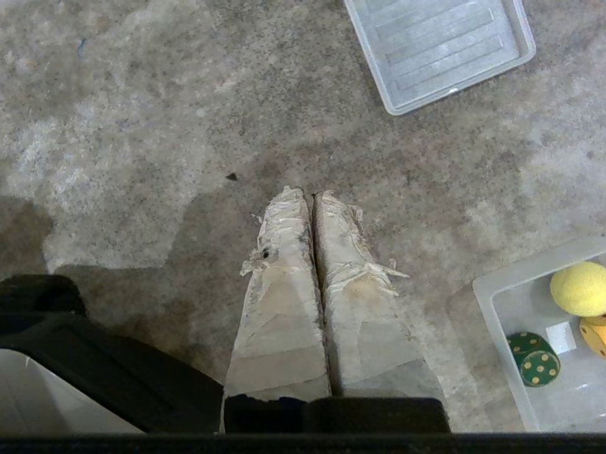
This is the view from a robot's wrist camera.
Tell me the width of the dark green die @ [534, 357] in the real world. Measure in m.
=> 0.044 m.
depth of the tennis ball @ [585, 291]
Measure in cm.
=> 46.1 cm.
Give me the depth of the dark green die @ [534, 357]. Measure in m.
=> 0.478 m.
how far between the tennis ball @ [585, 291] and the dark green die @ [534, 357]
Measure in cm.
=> 9.5 cm.
